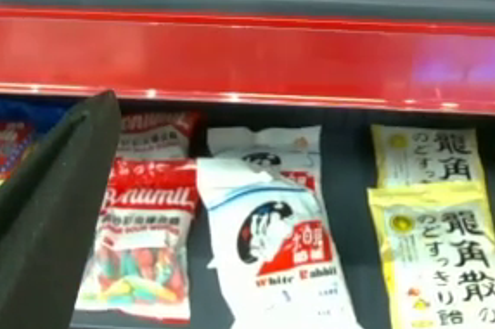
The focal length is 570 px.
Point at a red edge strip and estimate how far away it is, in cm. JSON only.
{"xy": [267, 44], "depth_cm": 24.4}
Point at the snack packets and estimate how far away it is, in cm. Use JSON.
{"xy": [267, 251], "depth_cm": 53.3}
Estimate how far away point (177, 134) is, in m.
0.643
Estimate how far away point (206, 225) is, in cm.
58.7
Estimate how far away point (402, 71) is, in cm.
24.5
